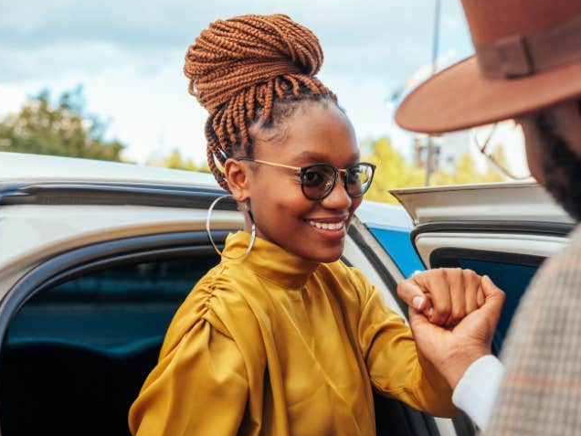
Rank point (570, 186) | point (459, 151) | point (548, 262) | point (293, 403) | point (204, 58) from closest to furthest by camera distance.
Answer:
point (548, 262), point (570, 186), point (293, 403), point (204, 58), point (459, 151)

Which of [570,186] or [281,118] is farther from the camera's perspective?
[281,118]

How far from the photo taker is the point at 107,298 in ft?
13.9

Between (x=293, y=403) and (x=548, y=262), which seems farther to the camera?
(x=293, y=403)

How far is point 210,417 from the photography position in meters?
1.73

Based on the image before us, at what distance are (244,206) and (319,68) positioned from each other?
1.38ft

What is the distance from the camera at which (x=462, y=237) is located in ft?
7.84

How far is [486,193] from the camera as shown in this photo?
2.24 metres

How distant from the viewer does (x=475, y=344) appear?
5.64 ft

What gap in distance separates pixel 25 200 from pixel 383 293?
111 centimetres

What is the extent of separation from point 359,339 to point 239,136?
22.7 inches

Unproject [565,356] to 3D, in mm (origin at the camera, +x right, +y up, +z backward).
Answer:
(276, -140, -886)

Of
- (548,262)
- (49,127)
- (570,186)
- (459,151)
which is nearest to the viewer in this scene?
(548,262)

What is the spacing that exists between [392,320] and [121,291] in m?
2.15

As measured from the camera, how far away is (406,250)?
2.89 meters

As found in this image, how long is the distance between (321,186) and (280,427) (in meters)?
0.56

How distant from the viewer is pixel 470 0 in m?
1.25

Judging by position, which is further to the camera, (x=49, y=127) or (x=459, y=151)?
(x=459, y=151)

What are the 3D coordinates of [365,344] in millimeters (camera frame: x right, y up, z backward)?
(186, -310, -2201)

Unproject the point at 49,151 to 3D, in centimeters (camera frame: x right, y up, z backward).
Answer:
(-993, 276, -3789)

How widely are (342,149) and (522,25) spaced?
978mm

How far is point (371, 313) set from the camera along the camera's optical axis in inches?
89.7

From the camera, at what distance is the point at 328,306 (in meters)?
2.15
